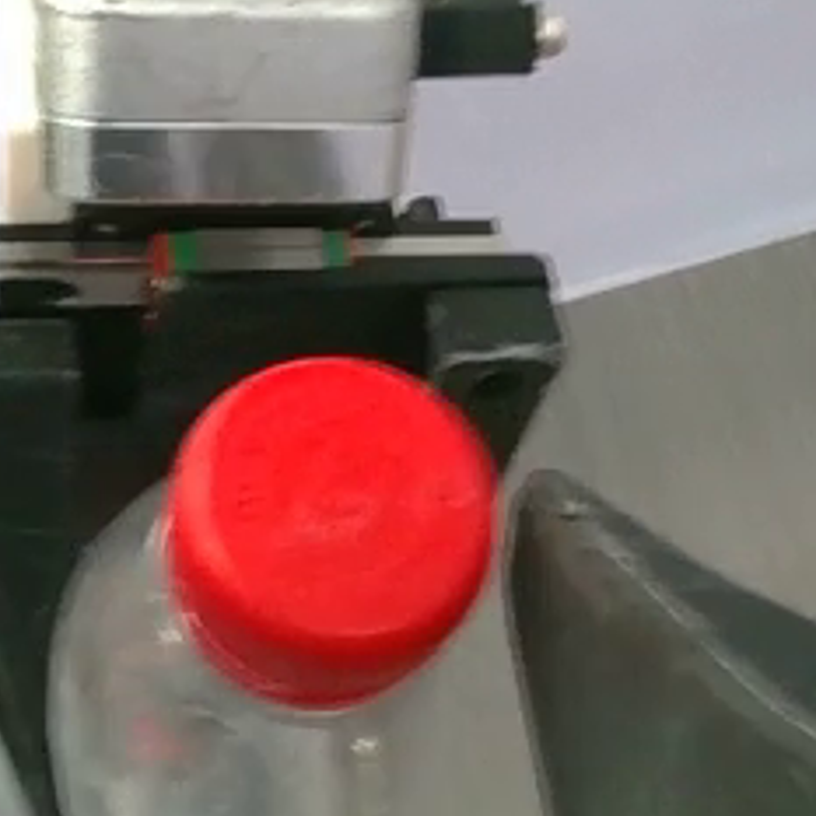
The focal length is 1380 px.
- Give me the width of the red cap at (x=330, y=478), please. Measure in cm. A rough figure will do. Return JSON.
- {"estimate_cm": 3}
